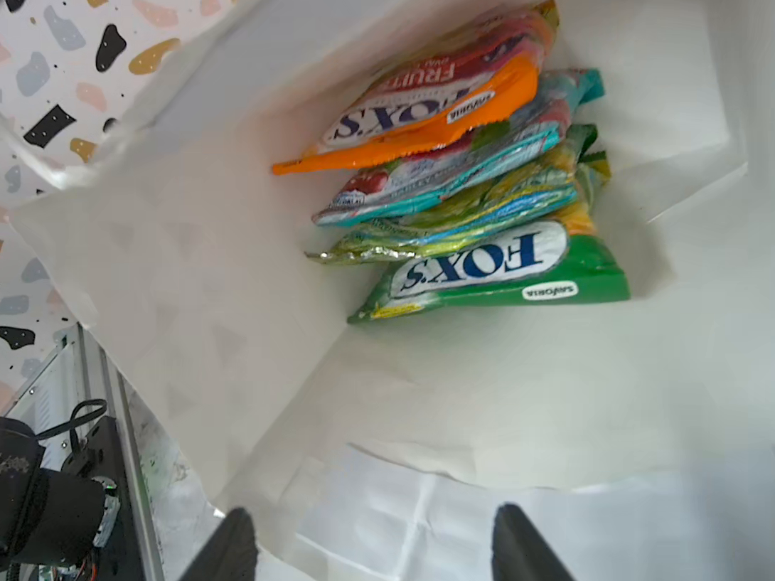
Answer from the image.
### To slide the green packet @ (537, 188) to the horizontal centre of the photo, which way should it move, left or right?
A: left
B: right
A: left

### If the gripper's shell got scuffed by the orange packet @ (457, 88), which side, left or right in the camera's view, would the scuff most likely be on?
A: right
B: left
A: right

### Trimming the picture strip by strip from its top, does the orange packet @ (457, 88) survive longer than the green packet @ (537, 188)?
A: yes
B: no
B: no

